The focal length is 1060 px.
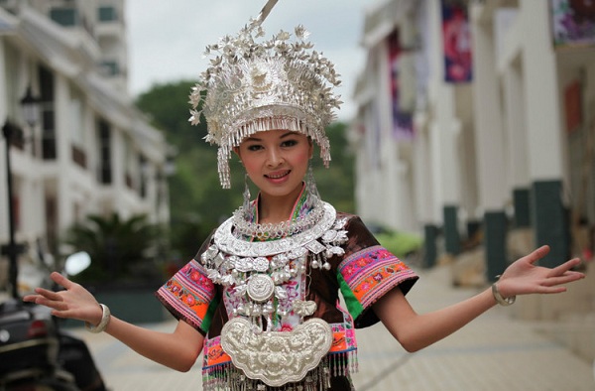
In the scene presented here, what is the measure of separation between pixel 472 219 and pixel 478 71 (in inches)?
484

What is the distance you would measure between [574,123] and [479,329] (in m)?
8.57

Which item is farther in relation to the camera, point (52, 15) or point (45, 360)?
point (52, 15)

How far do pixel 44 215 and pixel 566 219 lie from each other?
693 inches

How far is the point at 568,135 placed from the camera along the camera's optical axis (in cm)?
2289

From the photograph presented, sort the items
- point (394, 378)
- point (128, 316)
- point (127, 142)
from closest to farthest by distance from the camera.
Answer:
point (394, 378), point (128, 316), point (127, 142)

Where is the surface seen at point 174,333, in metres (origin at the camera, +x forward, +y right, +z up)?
(3.74, -0.44, -0.49)

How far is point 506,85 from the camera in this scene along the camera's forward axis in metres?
17.9

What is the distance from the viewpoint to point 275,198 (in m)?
3.82

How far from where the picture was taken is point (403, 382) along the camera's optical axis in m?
9.87

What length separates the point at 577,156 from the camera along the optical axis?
870 inches

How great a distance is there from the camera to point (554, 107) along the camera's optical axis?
14.6m

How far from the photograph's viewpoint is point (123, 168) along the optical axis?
1683 inches

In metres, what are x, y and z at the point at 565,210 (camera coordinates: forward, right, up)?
(14.82, 3.76, -0.22)

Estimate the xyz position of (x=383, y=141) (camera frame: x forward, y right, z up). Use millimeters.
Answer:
(52125, 4225, 2662)

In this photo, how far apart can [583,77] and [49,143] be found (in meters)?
15.8

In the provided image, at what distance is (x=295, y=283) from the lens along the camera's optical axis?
3.61 metres

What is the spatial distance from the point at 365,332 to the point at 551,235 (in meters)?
2.94

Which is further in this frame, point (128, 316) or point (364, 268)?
point (128, 316)

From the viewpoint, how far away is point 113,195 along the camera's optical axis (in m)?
39.6

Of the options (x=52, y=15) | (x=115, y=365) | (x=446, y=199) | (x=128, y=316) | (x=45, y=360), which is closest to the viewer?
(x=45, y=360)

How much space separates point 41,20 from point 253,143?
26197mm

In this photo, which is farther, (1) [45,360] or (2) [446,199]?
(2) [446,199]
